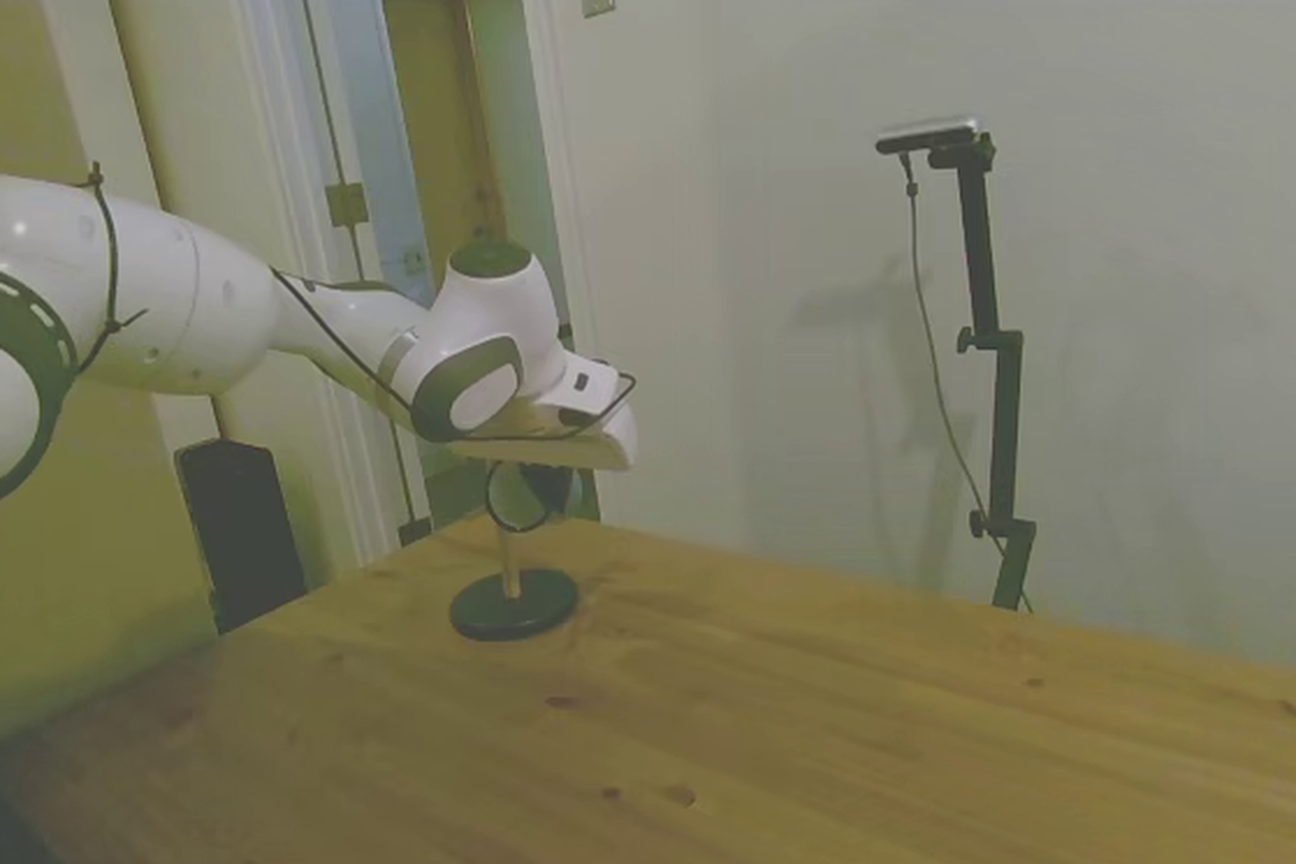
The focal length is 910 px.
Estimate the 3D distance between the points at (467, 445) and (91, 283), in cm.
48.0
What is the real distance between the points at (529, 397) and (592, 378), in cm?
6.7
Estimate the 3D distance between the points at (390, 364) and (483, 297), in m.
0.092
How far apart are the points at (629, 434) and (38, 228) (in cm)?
52.8
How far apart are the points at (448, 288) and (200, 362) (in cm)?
23.9
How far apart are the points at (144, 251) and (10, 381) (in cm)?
12.7
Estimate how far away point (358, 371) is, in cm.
75.9
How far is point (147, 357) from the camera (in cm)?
51.8
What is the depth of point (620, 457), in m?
0.889
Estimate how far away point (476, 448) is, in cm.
93.2
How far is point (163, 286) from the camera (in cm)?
50.8
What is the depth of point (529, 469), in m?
0.950
